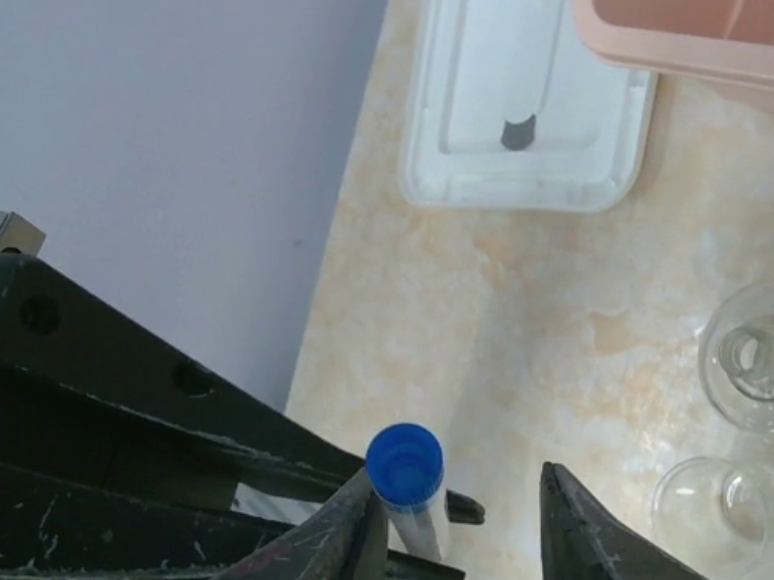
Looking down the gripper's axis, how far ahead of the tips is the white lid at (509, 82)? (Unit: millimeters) around 402 mm
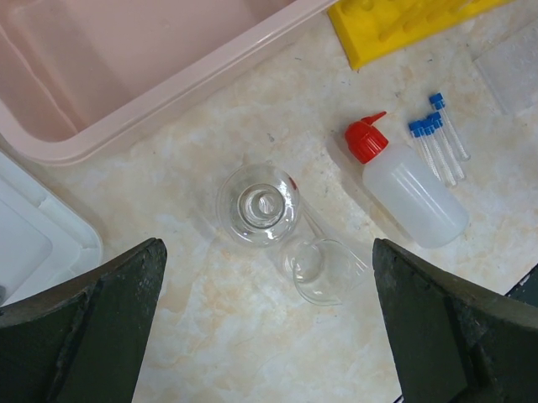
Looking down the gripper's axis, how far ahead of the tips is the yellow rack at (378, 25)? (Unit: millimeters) around 314 mm
